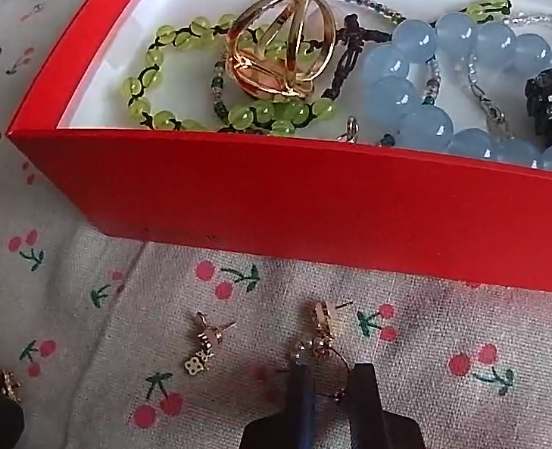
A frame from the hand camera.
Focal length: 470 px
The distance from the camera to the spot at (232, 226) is 12 cm.
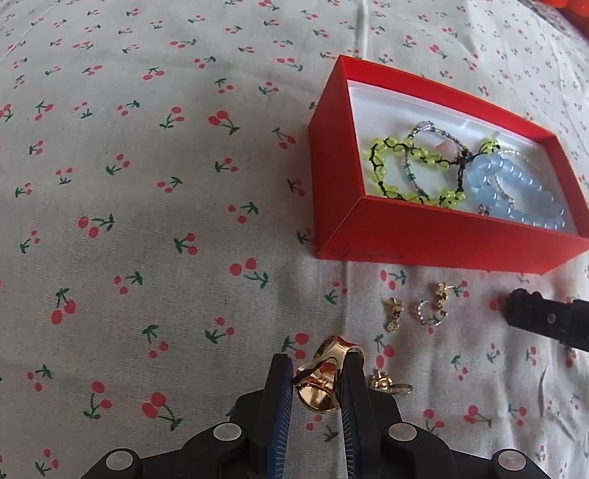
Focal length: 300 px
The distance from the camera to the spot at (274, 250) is 17 cm.
